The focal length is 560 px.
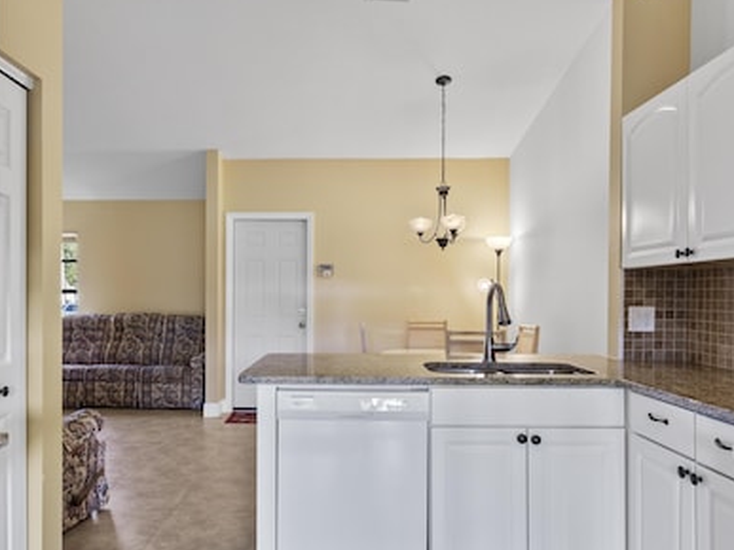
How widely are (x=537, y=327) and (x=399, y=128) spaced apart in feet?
7.49

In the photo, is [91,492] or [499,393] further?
[91,492]

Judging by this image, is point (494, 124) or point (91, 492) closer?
point (91, 492)

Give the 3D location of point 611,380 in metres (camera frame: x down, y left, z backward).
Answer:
(0.41, -0.94, -2.23)

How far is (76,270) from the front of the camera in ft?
21.8

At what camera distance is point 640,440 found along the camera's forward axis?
83.1 inches

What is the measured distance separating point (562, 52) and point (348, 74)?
158 centimetres

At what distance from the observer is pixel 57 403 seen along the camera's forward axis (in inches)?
83.2

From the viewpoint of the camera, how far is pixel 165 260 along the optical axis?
6.60m

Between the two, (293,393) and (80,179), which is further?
(80,179)

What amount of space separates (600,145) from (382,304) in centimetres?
302

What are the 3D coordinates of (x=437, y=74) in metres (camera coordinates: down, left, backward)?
(-1.56, -0.54, -4.65)

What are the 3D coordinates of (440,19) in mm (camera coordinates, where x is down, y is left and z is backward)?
(-1710, -485, -4009)

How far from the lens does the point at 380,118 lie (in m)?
5.27

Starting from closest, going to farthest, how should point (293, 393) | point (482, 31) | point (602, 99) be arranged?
point (293, 393)
point (602, 99)
point (482, 31)

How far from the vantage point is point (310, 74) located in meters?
4.65

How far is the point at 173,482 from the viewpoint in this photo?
351 centimetres

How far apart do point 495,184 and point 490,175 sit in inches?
4.5

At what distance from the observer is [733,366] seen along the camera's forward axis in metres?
2.56

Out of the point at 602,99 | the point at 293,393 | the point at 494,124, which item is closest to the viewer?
the point at 293,393

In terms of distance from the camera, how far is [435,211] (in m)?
6.08

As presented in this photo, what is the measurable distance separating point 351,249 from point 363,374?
3.86 m

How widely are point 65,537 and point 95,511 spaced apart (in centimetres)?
31
